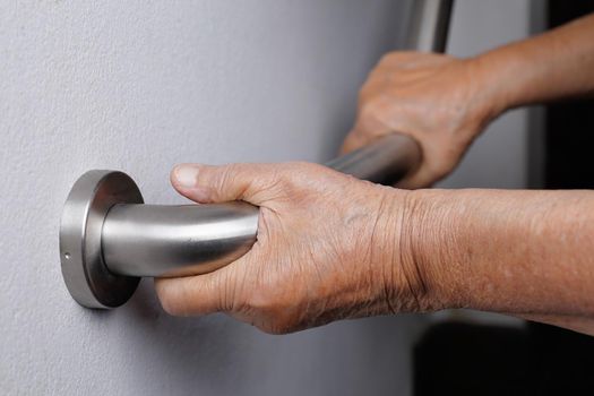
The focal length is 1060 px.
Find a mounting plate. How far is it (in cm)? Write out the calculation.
Position in the image: (88, 239)
Edges: (91, 307), (97, 171)
Size in the image = √((97 - 91)² + (307 - 171)²) = 136 px
True size ≈ 7.3 cm
Depth = focal length × true size / size in the image = 1060 × 7.3 / 136 = 56.9 cm
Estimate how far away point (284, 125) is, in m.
0.842
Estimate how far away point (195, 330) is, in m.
0.705
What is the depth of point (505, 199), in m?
0.587
